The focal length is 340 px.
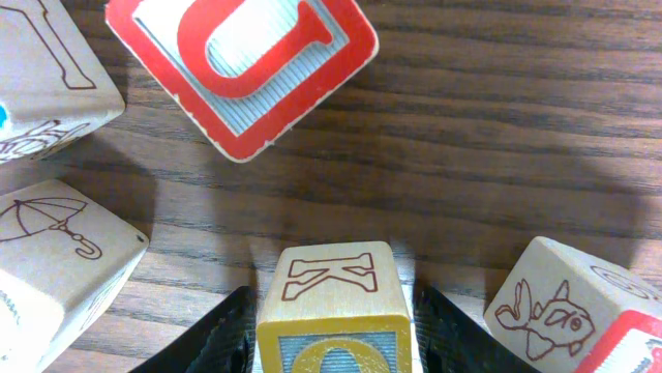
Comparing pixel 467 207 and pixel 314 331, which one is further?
pixel 467 207

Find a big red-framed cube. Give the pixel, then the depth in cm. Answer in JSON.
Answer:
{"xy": [243, 62], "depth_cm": 4.9}

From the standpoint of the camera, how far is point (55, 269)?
0.223 ft

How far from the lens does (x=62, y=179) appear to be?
0.088 m

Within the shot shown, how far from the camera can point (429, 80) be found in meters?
0.078

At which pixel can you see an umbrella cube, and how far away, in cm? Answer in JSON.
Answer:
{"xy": [57, 258], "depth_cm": 7.0}

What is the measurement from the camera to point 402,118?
3.18 inches

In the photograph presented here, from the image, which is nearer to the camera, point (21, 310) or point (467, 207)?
point (21, 310)

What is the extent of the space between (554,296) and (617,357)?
1.5 cm

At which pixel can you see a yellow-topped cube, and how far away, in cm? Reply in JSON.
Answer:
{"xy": [331, 321], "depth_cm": 6.3}

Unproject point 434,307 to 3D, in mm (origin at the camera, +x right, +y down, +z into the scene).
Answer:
(24, 29, 80)

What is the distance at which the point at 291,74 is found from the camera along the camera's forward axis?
5.0 centimetres

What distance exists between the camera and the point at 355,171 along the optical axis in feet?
0.279

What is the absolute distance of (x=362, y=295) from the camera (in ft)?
0.223

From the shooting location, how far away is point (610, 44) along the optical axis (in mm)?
74

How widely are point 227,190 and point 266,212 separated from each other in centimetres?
1.2

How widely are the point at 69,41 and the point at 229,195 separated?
47 mm

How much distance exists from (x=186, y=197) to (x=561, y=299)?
0.304ft

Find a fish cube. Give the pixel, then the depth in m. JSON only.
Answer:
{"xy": [564, 305], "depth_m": 0.072}

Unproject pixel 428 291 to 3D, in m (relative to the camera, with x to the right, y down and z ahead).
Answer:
(0.025, 0.028, 0.089)
